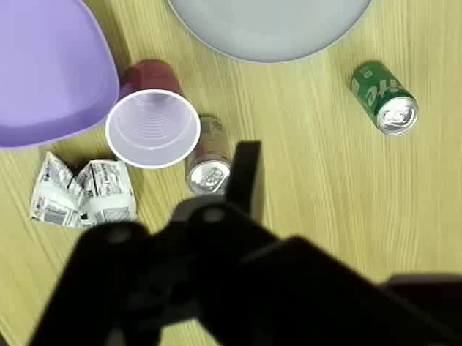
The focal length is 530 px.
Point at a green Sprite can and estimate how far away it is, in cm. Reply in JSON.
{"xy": [387, 102], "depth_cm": 62.3}
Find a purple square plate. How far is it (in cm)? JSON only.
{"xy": [10, 51], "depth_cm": 58.2}
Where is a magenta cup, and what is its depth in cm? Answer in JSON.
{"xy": [153, 124], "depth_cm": 61.6}
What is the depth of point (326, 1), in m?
0.65
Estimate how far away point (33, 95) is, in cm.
61.0
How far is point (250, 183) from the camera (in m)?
0.13
